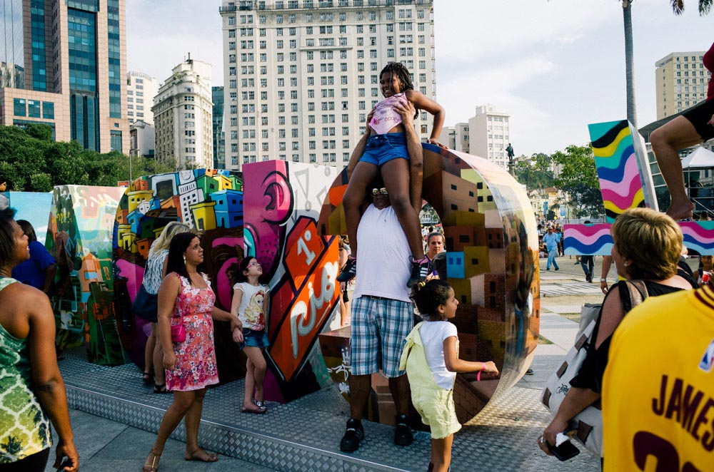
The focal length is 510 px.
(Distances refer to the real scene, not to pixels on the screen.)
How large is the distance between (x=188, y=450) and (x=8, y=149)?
42858mm

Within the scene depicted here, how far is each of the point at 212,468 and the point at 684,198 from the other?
12.5 ft

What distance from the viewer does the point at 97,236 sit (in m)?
7.39

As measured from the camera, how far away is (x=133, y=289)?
7.00 metres

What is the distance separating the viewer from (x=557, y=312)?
33.8 ft

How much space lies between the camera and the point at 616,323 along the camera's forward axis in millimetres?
2021

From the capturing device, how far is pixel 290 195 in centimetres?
556

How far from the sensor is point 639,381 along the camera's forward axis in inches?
42.4

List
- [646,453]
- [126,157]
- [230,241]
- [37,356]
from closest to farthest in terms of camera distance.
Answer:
1. [646,453]
2. [37,356]
3. [230,241]
4. [126,157]

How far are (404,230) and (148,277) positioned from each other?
129 inches

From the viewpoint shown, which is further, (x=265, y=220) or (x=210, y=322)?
(x=265, y=220)

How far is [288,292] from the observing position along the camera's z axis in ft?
17.5

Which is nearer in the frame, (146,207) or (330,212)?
(330,212)

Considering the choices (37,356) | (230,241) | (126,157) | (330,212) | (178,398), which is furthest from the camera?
(126,157)

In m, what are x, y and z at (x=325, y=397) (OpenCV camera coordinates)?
(-0.33, 1.74, 5.43)

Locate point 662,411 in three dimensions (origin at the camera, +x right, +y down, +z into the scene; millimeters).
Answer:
(618, 355, 1024)

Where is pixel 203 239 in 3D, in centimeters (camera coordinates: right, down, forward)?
(-192, 4, 630)

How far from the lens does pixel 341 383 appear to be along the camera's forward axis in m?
4.77

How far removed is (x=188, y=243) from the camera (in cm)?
407

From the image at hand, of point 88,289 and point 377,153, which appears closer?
point 377,153

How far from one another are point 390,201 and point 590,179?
3440 centimetres

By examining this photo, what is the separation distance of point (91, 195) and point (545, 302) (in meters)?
9.58

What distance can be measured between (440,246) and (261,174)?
267 centimetres
